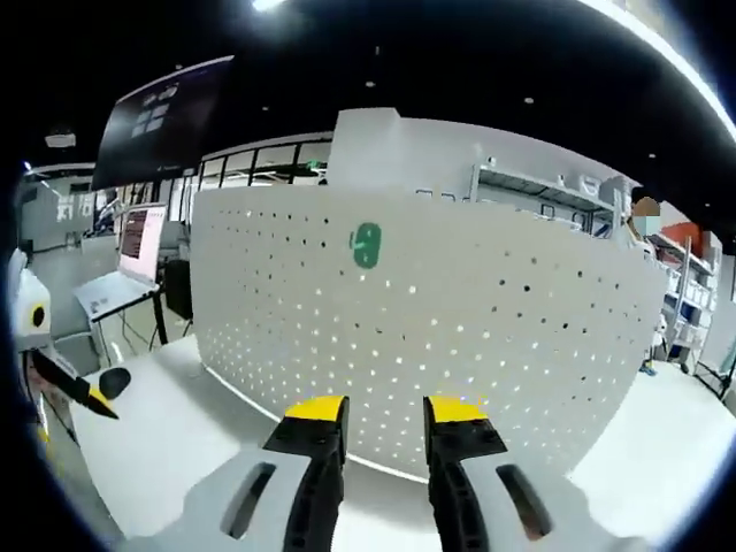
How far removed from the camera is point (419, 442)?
25.3 cm

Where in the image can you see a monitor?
(138, 236)

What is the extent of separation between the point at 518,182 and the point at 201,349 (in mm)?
2470

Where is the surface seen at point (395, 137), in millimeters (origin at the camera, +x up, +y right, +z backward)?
(1651, 139, -2424)

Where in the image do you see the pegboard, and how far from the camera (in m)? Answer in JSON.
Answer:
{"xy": [483, 322], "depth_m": 0.208}

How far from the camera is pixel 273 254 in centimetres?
27.5

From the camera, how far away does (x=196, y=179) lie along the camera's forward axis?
4196mm

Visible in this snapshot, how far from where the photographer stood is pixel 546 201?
2.13 metres

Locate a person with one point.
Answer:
(646, 213)

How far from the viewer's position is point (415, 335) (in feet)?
0.76

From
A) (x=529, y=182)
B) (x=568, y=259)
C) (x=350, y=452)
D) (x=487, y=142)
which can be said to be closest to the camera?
(x=568, y=259)

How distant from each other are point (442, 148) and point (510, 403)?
2.73 metres

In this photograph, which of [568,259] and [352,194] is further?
[352,194]

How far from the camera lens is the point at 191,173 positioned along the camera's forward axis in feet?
1.25

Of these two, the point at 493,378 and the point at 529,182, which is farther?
the point at 529,182

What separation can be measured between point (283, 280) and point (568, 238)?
0.31 meters

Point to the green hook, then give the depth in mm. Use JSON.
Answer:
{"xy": [366, 245], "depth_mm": 233}

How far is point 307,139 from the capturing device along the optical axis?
3.33 metres

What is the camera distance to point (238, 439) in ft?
0.89

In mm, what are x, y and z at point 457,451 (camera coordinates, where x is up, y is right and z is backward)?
(-55, 24, -62)

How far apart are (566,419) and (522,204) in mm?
2586
